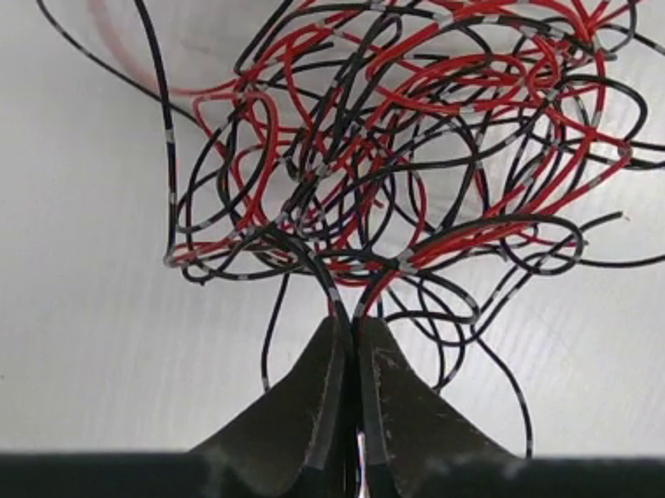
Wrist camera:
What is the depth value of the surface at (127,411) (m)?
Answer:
0.25 metres
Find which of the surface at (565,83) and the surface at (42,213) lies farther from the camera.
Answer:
the surface at (42,213)
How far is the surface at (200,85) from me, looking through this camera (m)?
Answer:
0.21 metres
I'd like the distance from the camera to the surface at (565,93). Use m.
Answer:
0.20 metres
